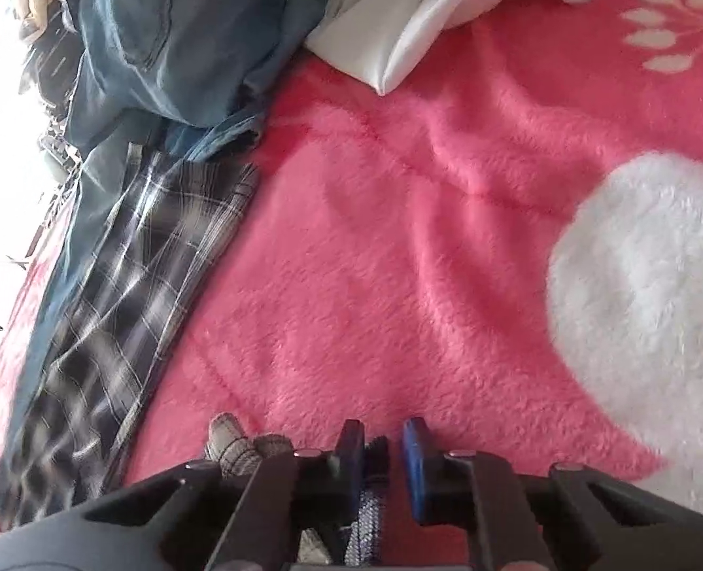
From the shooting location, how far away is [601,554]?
54mm

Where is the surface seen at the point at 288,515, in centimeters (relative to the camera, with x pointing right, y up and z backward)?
(-1.1, -3.7, -7.3)

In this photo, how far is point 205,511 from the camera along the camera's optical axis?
0.077 meters

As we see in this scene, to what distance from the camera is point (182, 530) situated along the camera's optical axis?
0.221 ft

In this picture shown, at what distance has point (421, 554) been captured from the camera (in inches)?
5.01

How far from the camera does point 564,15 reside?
19.5 cm

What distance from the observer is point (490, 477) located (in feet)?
0.279

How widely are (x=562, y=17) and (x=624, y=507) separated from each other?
0.219m

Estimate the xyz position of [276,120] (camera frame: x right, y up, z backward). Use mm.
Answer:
(-50, 112, -313)

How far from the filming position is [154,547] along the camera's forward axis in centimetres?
5.9

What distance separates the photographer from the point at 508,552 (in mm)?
59

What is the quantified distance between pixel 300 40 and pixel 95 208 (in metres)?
0.294

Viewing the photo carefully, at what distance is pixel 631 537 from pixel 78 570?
0.267 ft

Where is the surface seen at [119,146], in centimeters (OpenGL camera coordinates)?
(-22.9, 14.3, -43.2)

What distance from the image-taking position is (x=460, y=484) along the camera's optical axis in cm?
9.0
